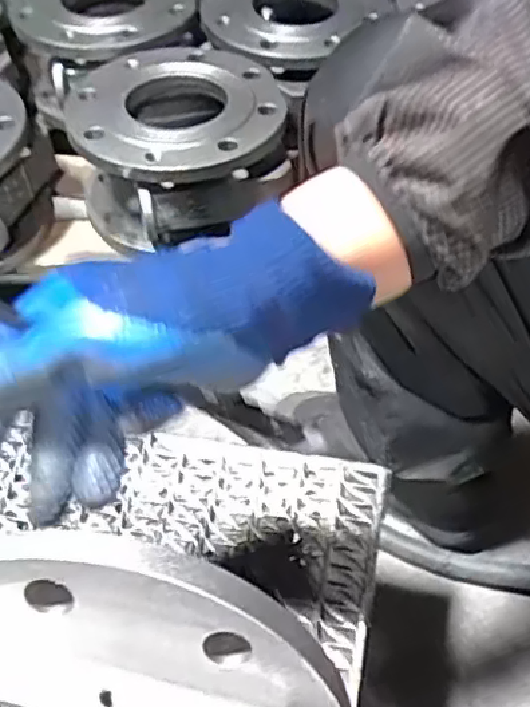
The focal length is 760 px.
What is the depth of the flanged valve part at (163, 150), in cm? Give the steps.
Endpoints: (63, 125), (288, 125)
True size ≈ 23.5 cm
Size in pixels = 288 - 63 = 225 px
Distance = focal length × true size / size in pixels = 760 × 23.5 / 225 = 79.4 cm
